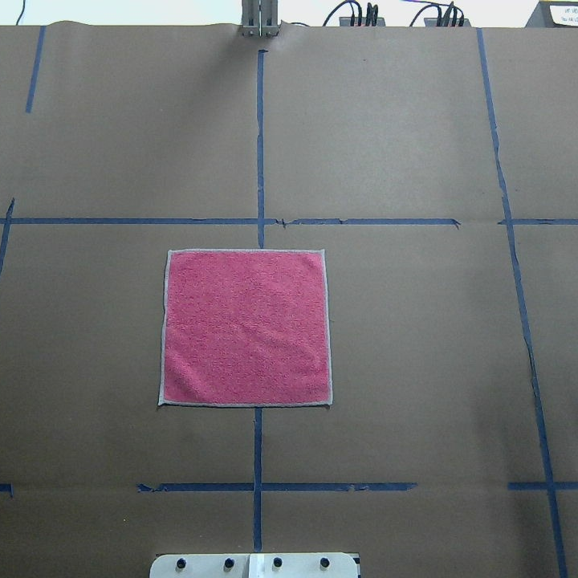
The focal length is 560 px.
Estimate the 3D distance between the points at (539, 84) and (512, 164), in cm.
18.0
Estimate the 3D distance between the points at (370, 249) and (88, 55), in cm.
61.9
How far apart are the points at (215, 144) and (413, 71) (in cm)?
38.4
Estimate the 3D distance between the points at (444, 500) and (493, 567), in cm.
9.8
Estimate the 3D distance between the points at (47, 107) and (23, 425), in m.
0.54
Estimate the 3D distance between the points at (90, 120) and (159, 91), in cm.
12.9
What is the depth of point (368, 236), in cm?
89.1
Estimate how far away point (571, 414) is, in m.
0.79
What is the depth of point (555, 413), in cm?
79.2
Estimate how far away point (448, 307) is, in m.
0.85
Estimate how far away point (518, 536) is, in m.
0.73
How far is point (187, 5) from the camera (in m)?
1.20
